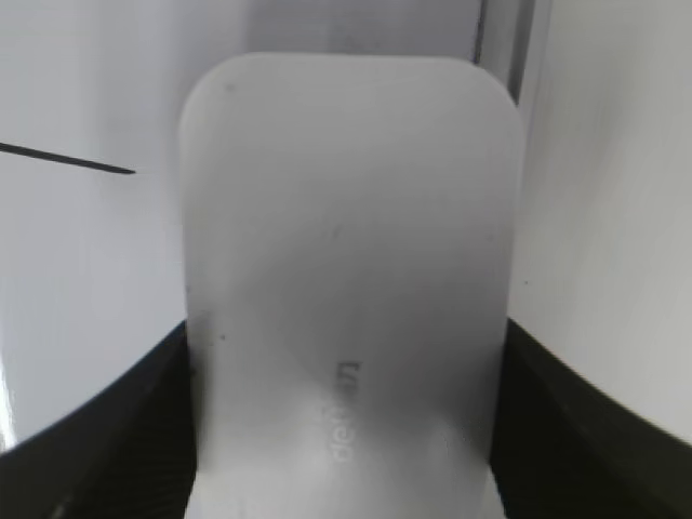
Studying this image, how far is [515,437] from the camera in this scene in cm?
9.5

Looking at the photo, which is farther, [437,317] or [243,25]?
[243,25]

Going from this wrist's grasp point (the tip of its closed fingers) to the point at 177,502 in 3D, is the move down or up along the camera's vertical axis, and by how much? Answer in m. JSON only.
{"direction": "down", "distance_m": 0.021}

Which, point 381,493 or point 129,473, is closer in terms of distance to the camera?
point 129,473

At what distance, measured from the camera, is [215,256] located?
0.09 m

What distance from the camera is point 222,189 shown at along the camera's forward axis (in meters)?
0.09

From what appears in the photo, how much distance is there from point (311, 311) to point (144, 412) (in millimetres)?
31

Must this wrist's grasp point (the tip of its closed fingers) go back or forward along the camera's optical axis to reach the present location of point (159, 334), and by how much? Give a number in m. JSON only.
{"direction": "forward", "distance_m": 0.055}

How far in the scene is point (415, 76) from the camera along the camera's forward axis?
8.9cm

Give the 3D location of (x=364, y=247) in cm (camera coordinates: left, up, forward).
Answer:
(-0.3, -0.1, 9.3)

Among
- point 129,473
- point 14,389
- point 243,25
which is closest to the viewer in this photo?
point 129,473

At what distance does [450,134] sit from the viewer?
0.294 feet

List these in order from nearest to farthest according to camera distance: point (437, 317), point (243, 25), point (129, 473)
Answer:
point (129, 473), point (437, 317), point (243, 25)

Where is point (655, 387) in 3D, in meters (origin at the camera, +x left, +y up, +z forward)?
(-0.108, -0.052, 0.188)

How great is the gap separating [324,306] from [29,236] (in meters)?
0.12

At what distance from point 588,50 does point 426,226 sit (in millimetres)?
98

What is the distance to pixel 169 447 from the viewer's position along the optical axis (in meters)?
0.09

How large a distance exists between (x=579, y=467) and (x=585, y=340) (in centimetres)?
12.2

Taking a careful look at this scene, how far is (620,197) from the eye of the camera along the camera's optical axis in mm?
167

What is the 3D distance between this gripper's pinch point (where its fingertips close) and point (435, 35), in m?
0.09

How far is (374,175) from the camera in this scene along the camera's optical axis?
0.09m

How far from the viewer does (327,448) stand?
0.335 ft

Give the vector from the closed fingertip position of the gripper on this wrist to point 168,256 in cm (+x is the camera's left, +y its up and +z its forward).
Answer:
(5.6, 2.0, 4.7)

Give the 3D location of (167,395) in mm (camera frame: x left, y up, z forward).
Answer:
(30, -26, 90)

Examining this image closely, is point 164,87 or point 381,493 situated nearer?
point 381,493

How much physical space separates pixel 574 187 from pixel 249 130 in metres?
0.12

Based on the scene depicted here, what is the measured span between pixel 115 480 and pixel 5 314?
0.13 meters
